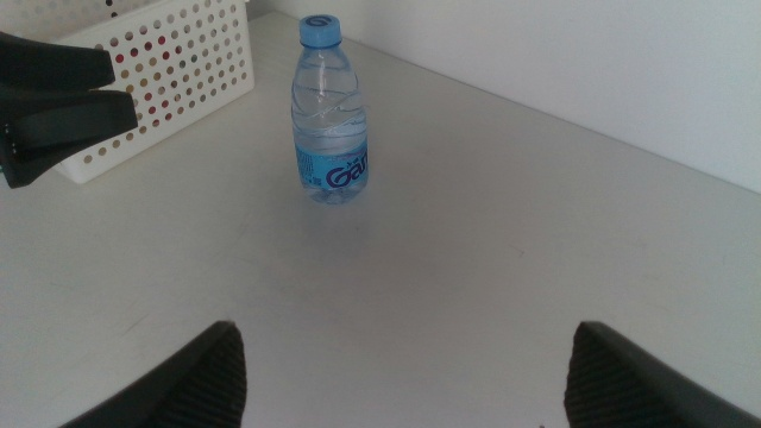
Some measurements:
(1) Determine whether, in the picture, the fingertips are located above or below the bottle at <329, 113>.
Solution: below
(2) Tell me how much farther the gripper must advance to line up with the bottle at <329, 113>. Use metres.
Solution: about 0.341 m
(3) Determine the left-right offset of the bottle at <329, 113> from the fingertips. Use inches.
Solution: left by 2.0 in
